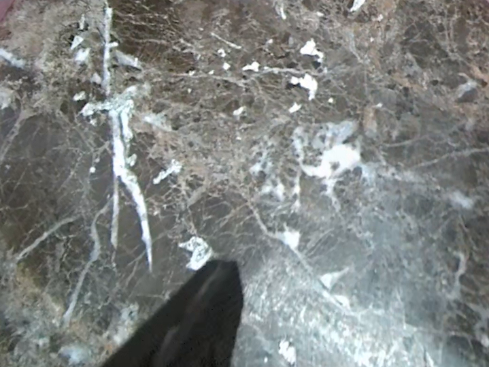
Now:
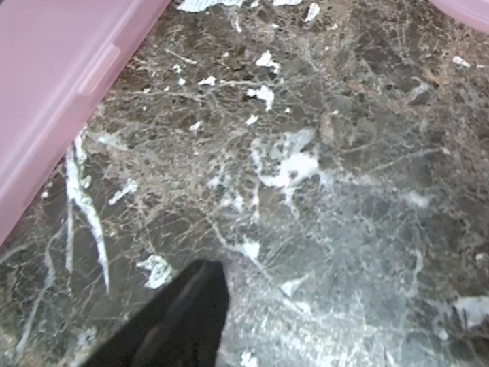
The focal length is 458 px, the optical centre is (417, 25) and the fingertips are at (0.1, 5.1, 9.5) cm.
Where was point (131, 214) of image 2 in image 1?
[174, 194]
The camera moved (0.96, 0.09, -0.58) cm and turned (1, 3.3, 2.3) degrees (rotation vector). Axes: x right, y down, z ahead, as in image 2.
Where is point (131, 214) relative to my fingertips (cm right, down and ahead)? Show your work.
Match in image 1: (174, 194)
Lens distortion: small
Without the rotation = (174, 194) rotated by (-1, -3.3, -2.3) degrees = (145, 219)
Disparity in x = 145 - 131 = 14 px
Pixels from centre = 145 - 417 = -272 px
Depth = (focal length * move right - pixels from centre * move ahead) / disparity = (458 * 0.96 - (-272) * (-0.58)) / 14 = (439.68 - 157.76) / 14 = 281.92 / 14 = 20.1 cm
Right of the camera ~ -12.6 cm
Down from the camera ~ 7.7 cm
From the fingertips = (right, down, depth) - fingertips = (-12.6, 7.7, 20.1) - (0.1, 5.1, 9.5) = (-12.7, 2.6, 10.6) cm
If I closed now, would that point be between the fingertips? no
